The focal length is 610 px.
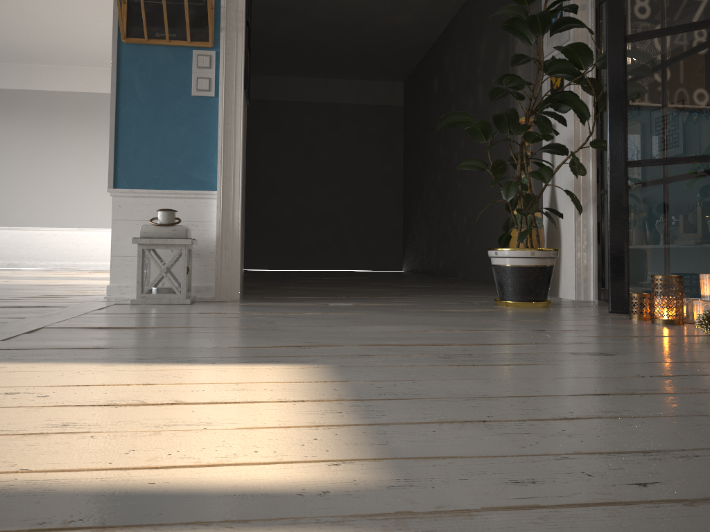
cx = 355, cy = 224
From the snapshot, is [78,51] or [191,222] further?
[78,51]

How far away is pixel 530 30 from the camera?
3142 mm

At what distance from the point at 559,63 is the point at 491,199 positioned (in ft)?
8.91

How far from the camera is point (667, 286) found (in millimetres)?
2410

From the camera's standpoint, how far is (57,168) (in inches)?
355

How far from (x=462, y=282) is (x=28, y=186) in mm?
6673

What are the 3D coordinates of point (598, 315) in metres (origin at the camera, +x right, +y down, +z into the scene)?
(1.06, 0.40, 2.66)

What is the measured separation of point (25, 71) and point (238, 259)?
7.45 meters

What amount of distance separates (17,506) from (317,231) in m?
8.87

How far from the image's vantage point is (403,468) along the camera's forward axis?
74cm

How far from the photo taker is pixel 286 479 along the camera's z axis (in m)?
0.70

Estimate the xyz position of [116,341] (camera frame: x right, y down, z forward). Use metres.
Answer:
(-0.68, 0.33, 1.74)

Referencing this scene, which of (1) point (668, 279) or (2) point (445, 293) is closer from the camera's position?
(1) point (668, 279)

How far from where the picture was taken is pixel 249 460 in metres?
0.76

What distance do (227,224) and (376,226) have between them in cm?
632

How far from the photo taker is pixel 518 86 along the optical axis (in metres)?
3.22

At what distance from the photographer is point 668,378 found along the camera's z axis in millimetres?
1305

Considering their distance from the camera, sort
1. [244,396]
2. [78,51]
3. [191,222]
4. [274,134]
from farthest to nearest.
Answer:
[274,134]
[78,51]
[191,222]
[244,396]

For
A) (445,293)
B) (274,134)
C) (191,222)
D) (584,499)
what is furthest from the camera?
(274,134)

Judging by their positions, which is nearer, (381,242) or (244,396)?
(244,396)

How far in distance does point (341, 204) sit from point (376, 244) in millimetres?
845

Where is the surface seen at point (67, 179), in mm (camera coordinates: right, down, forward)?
(-4230, -664, 9028)

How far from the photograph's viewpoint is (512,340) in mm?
1849
